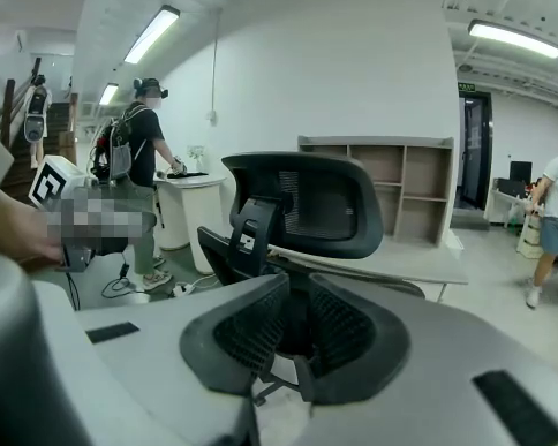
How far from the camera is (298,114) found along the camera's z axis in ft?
3.50

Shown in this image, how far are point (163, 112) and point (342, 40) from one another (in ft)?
8.43

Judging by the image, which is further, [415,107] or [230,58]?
[230,58]

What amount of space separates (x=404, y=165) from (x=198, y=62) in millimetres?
2284

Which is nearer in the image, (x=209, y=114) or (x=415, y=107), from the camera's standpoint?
(x=415, y=107)

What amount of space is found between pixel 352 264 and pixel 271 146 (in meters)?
1.02

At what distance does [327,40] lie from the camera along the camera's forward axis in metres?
0.74

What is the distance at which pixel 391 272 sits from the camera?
69.9cm

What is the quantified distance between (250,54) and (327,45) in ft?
2.30

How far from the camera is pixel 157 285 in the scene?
1.29 metres

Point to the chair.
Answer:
(304, 206)

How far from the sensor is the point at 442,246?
78.8cm

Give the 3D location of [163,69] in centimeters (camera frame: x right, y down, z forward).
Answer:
(-185.9, -221.8, 178.1)

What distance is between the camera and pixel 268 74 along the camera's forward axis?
105.9 centimetres

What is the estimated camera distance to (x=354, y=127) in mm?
912

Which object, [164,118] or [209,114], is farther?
[164,118]

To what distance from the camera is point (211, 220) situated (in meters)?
1.50

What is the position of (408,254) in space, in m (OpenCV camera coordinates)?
(0.680, 0.190, 0.791)
